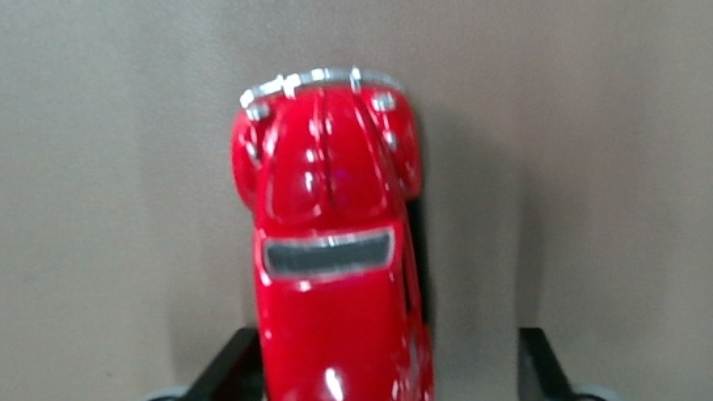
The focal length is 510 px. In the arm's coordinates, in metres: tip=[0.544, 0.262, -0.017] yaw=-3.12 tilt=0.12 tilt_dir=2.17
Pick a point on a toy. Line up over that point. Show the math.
Toy: pixel (334, 279)
Where the gripper would land: (391, 344)
Offset right in the picture ≈ -0.012 m
Offset up in the picture ≈ 0.041 m
Picture right, in the arm's axes = (cos(yaw), sin(yaw)) = (cos(-3.12), sin(-3.12)) = (-1.000, -0.022)
Picture up, in the arm's axes = (-sin(yaw), cos(yaw)) = (0.022, -1.000)
Move = offset right · picture right + offset up · picture up = -0.012 · (-1.000, -0.022) + 0.041 · (0.022, -1.000) = (0.013, -0.041) m
New position = tip + move = (0.544, 0.262) + (0.013, -0.041) = (0.557, 0.221) m
Length of the move = √(0.013² + (-0.041)²) = 0.043 m
Lined up already (within 0.02 m)? 0.043 ≥ 0.02, so no
